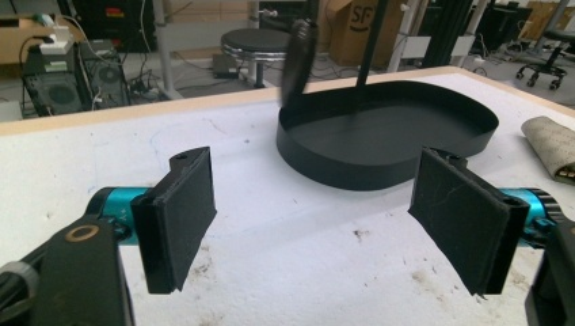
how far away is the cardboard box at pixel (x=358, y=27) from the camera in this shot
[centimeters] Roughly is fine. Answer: Roughly 246 centimeters from the viewpoint.
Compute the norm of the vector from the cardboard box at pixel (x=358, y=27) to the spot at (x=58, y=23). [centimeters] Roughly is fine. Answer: They're about 214 centimeters apart.
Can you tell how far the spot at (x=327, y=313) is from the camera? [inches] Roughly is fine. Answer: Somewhere near 7 inches.
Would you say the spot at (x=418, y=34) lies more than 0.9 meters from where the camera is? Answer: yes
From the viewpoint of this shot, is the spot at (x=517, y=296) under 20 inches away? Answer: yes
